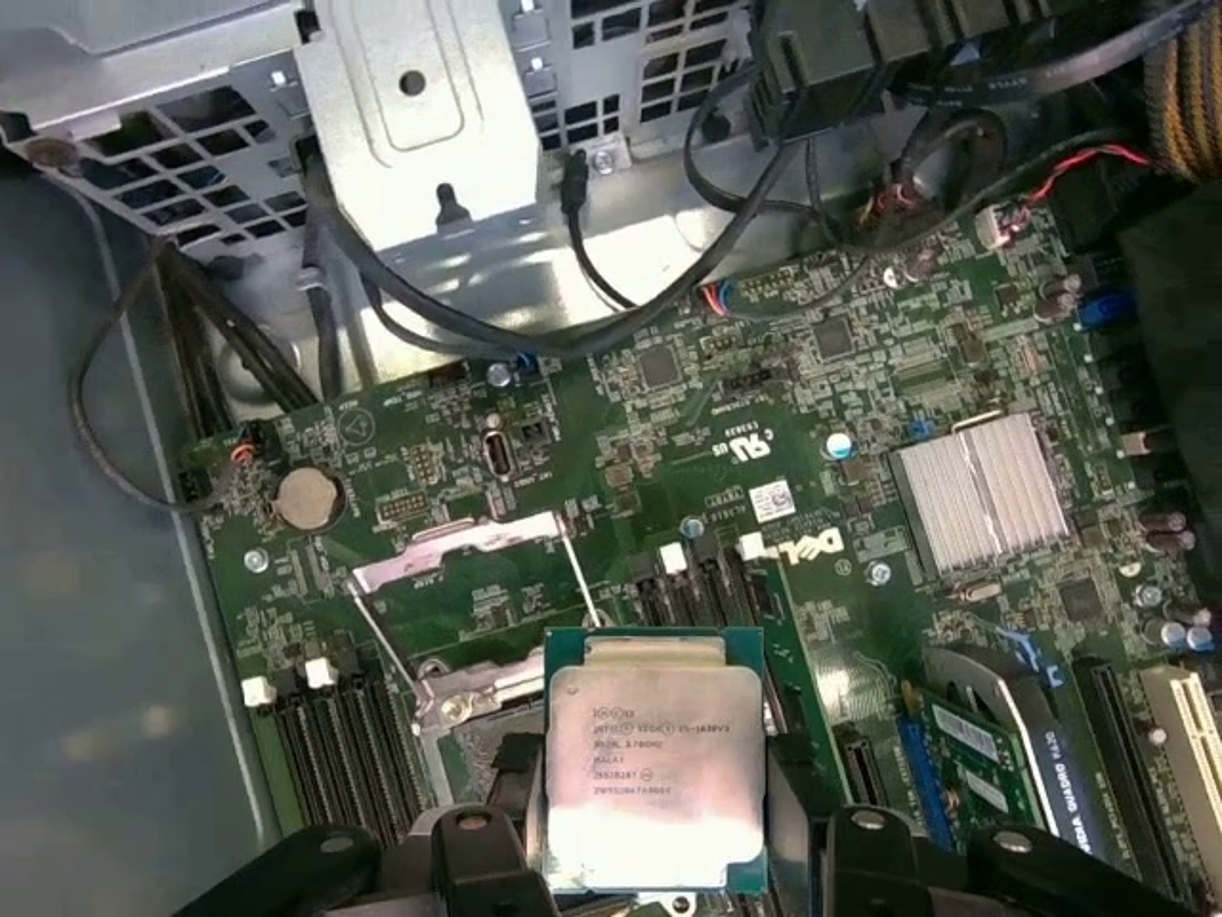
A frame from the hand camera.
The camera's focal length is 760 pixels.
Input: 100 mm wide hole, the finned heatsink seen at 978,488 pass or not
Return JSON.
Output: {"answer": true}
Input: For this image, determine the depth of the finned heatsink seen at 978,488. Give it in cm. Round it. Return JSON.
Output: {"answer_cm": 24}
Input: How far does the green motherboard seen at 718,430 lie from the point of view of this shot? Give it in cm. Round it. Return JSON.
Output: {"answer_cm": 25}
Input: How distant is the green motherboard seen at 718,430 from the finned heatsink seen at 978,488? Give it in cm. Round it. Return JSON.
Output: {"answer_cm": 8}
